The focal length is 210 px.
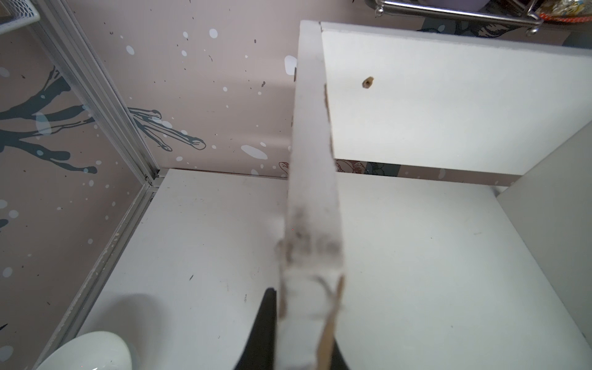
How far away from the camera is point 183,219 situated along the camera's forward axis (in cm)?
43.1

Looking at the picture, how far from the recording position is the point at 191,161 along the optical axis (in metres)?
0.522

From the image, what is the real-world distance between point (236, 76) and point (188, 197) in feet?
0.866

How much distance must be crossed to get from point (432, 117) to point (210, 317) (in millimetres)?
386

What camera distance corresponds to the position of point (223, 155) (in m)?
0.505

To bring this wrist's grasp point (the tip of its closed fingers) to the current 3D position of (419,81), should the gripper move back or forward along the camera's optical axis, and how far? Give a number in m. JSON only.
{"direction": "forward", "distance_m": 0.039}

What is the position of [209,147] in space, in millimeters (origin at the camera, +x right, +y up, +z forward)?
(-198, 74, 491)

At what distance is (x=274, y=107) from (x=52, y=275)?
1.520ft

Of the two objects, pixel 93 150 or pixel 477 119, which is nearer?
pixel 477 119

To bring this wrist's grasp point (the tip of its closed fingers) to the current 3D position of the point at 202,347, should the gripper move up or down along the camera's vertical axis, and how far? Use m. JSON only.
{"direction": "down", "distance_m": 0.182}

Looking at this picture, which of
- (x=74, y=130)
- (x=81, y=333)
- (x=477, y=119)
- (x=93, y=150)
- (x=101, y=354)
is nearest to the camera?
(x=477, y=119)

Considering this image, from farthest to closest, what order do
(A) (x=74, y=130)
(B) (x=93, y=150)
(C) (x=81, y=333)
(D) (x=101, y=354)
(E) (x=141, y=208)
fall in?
(E) (x=141, y=208), (B) (x=93, y=150), (A) (x=74, y=130), (C) (x=81, y=333), (D) (x=101, y=354)

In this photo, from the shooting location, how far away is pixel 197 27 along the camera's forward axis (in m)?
0.326

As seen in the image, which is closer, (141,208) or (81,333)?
(81,333)

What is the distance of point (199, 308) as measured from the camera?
338 millimetres

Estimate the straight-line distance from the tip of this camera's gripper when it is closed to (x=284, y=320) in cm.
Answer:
4.8

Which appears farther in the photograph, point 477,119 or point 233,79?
point 233,79

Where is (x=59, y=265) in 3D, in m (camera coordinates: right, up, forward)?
(-0.392, -0.133, 0.346)

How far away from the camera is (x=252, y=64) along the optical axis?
0.365 metres

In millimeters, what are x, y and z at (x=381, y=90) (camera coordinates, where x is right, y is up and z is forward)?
(62, 59, 144)

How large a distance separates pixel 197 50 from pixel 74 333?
1.557 ft

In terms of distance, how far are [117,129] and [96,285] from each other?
280mm

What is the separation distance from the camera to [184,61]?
1.184 feet

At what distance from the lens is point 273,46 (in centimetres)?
34.5

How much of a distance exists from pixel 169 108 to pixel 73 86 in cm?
14.0

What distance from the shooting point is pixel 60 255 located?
34.8 cm

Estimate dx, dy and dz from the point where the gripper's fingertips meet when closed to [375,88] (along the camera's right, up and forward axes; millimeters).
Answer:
(57, 110, 48)
